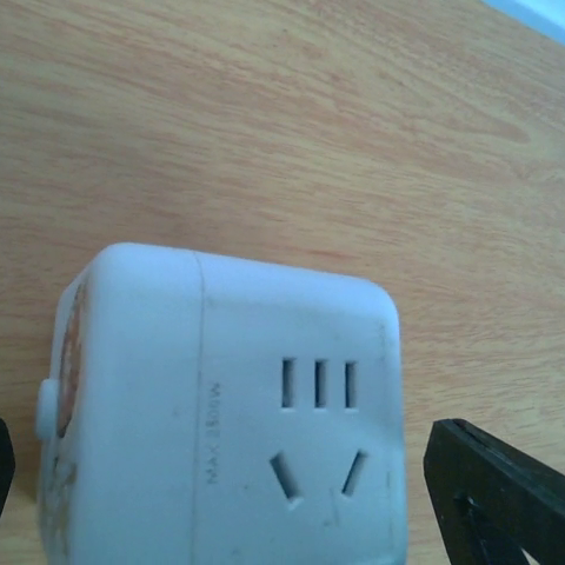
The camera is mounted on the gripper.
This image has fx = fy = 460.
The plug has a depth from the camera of 0.07 m.
